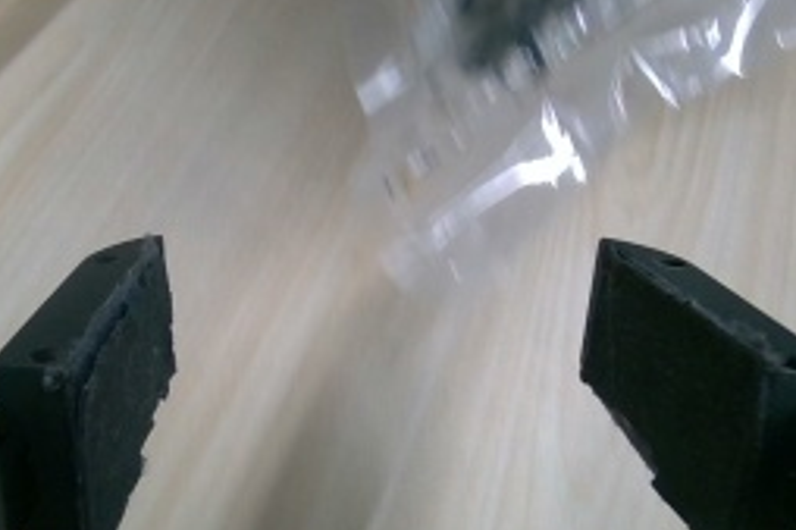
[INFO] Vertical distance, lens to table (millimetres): 152
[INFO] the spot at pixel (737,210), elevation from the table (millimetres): 0
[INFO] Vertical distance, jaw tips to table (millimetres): 50
